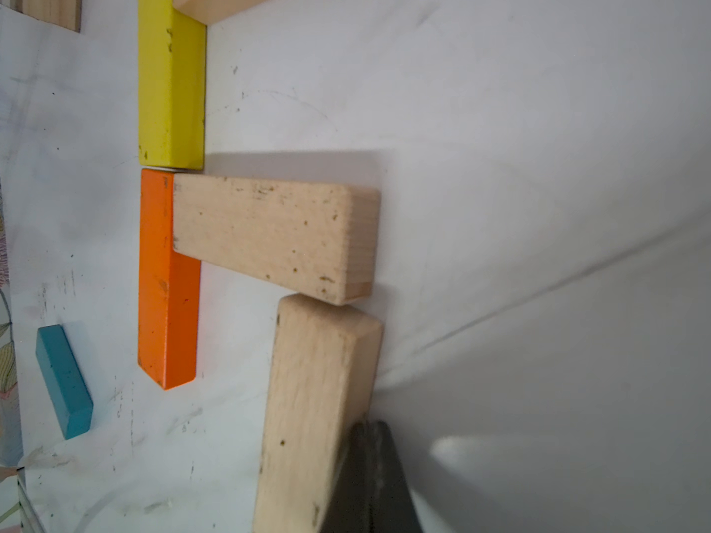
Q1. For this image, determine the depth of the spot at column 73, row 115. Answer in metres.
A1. 0.240

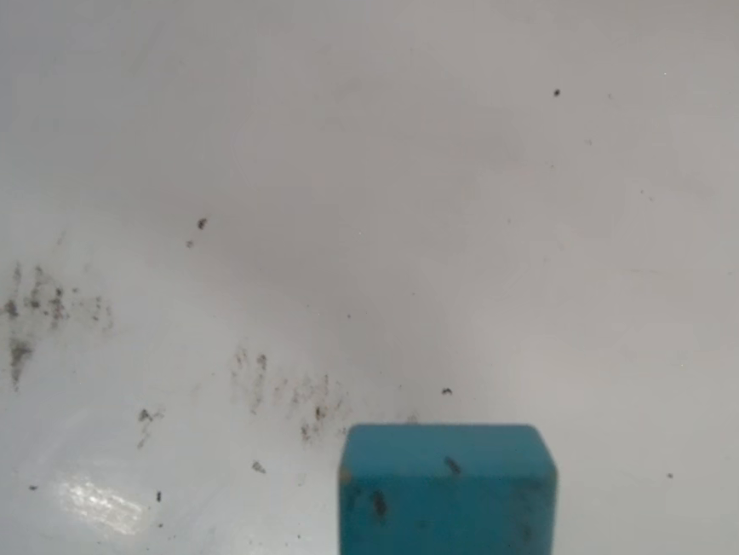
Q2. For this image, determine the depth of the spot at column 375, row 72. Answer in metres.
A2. 0.151

